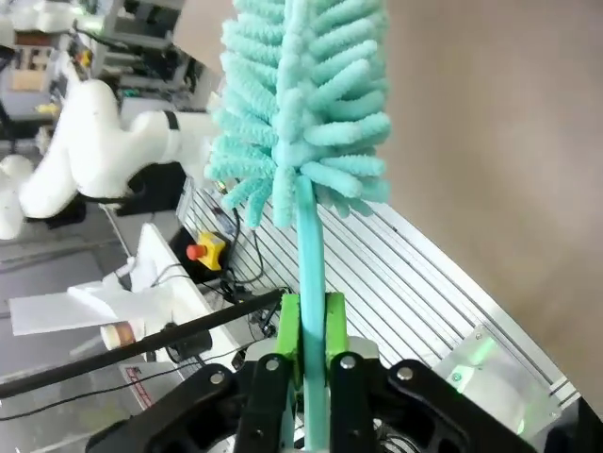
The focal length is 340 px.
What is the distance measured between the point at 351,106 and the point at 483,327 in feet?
1.650

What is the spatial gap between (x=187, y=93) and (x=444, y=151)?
2.169 meters

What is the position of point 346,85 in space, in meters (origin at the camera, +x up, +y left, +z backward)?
(0.050, -0.015, -0.108)

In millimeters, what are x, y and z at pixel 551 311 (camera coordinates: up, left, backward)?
(-88, -281, -303)

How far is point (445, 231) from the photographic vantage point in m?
0.380

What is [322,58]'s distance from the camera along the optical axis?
11.2cm

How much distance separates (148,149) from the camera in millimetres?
617

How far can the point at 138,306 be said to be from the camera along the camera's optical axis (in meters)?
0.766

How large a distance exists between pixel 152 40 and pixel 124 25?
1.499 ft

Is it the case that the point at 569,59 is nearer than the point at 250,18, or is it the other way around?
the point at 250,18

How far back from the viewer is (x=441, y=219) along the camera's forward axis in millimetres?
381

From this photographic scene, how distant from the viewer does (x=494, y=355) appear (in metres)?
0.472

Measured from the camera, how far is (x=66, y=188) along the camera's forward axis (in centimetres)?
60.4

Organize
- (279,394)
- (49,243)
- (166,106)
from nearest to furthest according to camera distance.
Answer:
(279,394)
(166,106)
(49,243)

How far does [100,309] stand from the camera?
0.737 metres

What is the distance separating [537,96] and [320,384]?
35.8cm

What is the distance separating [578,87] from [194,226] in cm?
95.0

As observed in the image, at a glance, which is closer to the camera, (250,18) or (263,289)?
(250,18)

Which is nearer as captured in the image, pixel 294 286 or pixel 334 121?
pixel 334 121

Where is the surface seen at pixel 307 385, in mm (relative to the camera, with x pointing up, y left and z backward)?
(-58, -2, -122)

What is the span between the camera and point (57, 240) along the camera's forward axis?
333.5 centimetres

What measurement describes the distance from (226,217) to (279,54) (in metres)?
0.760

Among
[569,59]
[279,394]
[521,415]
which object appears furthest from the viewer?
[521,415]
